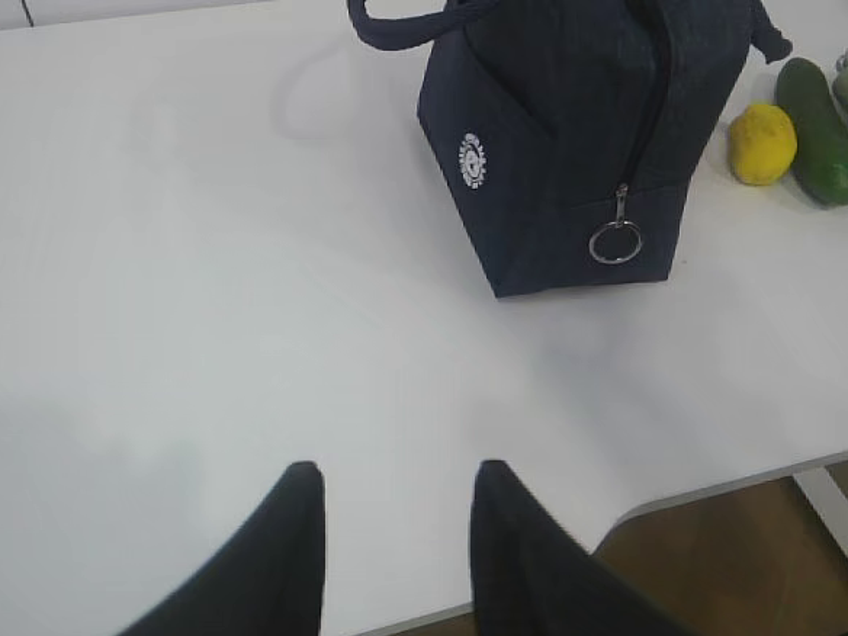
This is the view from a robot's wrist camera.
Question: Please report the distance between the fingertips and the bag located at [574, 131]. (Unit: cm) Tell me briefly.
Answer: The fingertips are 27.1 centimetres from the bag located at [574, 131].

